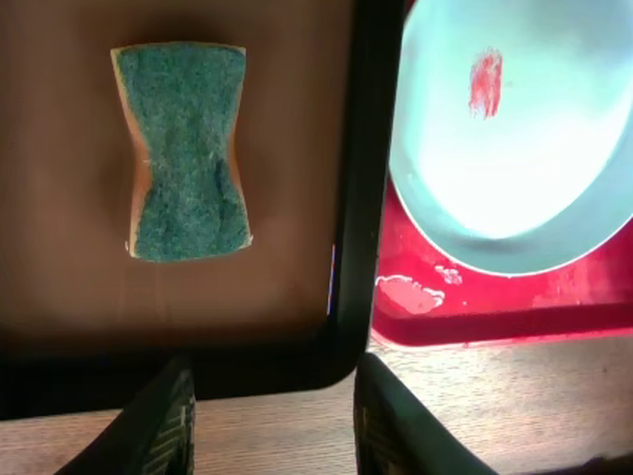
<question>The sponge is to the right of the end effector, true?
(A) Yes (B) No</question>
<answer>(B)</answer>
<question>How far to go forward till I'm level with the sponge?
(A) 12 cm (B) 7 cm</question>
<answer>(A)</answer>
